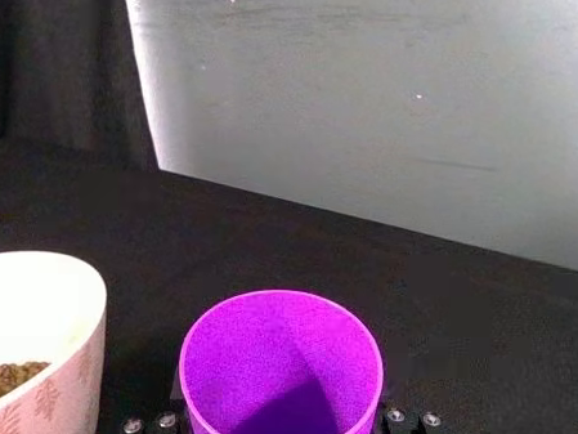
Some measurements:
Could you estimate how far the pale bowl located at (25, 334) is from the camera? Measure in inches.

It's roughly 10.7 inches from the lens.

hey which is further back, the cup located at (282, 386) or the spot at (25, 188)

The spot at (25, 188) is deeper.

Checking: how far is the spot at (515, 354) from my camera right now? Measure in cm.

Roughly 30.0 centimeters from the viewpoint.

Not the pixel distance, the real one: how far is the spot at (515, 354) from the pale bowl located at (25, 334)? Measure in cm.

Best guess: 27.5 centimeters.

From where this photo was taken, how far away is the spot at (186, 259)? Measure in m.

Somewhere near 0.412 meters.

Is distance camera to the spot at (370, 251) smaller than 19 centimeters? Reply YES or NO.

NO

